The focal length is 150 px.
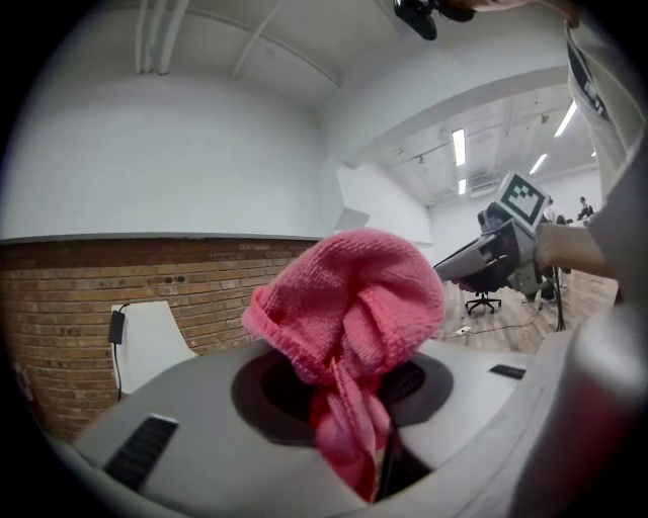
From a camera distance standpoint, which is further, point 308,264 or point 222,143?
point 222,143

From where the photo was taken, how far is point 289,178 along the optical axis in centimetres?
109.3

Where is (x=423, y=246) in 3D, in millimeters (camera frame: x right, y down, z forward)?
(2675, -265, 4037)

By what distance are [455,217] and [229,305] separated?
5978 millimetres

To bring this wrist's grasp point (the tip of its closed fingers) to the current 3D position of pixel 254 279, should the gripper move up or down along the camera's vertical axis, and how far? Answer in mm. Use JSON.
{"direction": "down", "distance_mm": 105}

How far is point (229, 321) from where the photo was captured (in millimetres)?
759

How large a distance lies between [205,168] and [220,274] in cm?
63.6

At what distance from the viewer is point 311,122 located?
4.573 feet

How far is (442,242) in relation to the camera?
445.7cm

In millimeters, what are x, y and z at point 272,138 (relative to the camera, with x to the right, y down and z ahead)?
(-480, -967, 1027)

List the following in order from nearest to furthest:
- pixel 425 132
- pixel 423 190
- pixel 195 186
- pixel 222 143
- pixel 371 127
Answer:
1. pixel 195 186
2. pixel 222 143
3. pixel 371 127
4. pixel 425 132
5. pixel 423 190

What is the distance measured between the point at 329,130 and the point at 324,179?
630 mm

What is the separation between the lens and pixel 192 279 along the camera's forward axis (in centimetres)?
66.5

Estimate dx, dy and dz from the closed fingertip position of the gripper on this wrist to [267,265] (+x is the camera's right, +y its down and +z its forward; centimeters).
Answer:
(-44.6, 1.6, 89.5)

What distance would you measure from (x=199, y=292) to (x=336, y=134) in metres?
1.699

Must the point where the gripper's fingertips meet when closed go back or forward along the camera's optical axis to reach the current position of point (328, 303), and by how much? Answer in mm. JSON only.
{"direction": "back", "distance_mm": 34}

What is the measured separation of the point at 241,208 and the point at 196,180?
308 mm

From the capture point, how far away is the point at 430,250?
454.2cm

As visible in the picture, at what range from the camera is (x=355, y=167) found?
1.401 meters

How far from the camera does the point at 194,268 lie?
0.682 metres

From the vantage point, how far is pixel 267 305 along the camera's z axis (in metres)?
0.074

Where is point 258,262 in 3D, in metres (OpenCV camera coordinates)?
(-0.486, 0.047, 0.964)

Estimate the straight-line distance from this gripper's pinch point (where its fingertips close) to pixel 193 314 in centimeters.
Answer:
95.5

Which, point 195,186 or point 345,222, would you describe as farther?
point 345,222

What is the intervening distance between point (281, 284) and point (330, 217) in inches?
47.72

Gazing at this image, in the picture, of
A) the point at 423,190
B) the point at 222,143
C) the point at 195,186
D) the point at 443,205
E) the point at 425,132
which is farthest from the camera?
the point at 443,205

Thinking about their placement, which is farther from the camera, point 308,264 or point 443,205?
point 443,205
